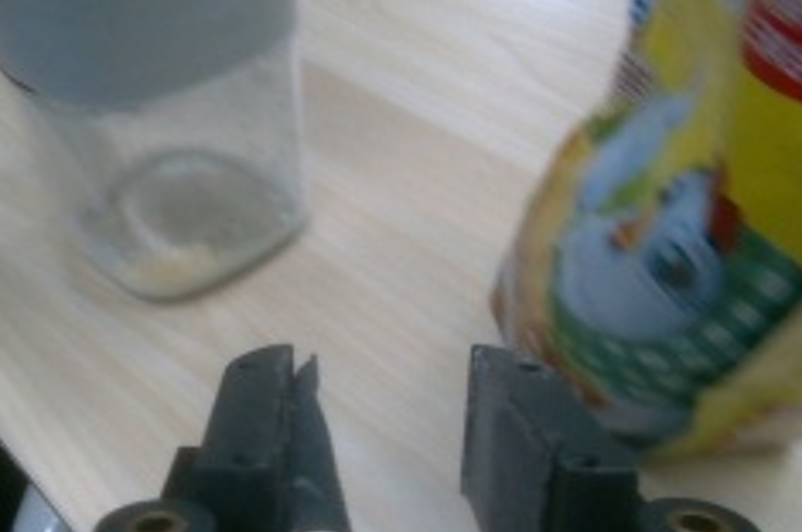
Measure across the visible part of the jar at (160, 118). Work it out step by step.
Real span ~ 7.3 cm
Opposite edges: (33, 124), (299, 112)
Apparent span = sqrt((299 - 33)**2 + (124 - 112)**2) = 266 px
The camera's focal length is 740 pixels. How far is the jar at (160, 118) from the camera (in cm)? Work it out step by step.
Depth = focal length * real span / apparent span = 740 * 7.3 / 266 = 20.3 cm
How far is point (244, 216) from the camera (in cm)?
22.4
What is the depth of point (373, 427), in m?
0.20
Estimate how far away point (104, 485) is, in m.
0.20
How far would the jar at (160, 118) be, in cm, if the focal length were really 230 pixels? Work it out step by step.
Depth = focal length * real span / apparent span = 230 * 7.3 / 266 = 6.3 cm
